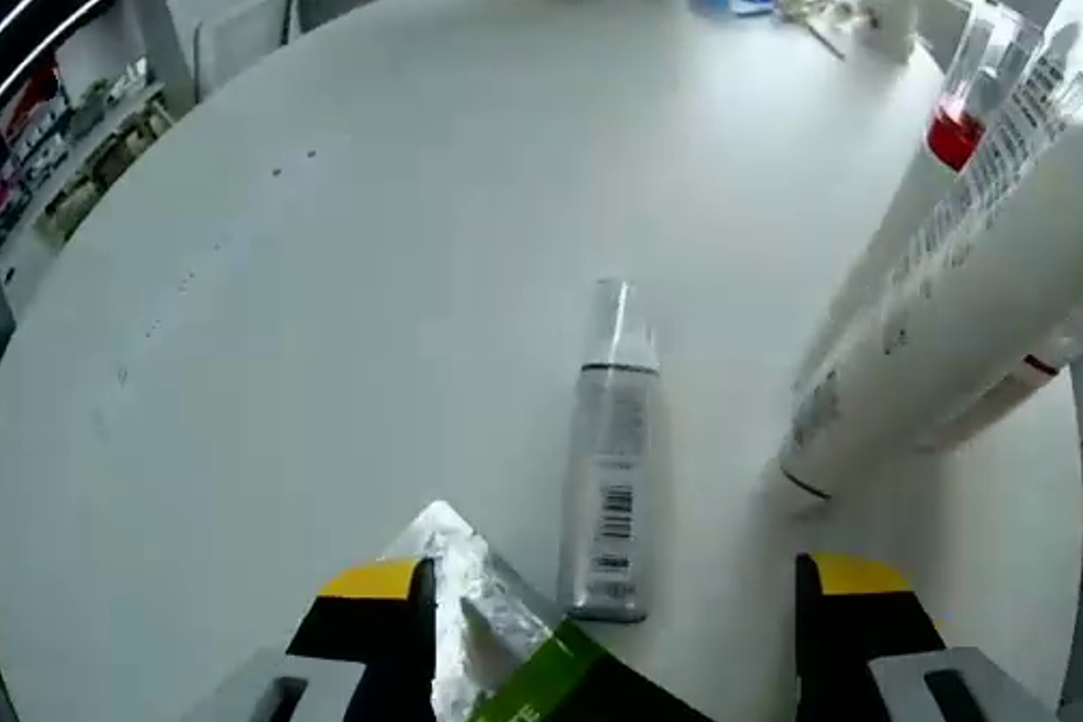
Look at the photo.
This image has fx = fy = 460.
Please work out how wide the bottle @ (611,488) is. Tell me briefly.
Answer: It's about 25 mm across.
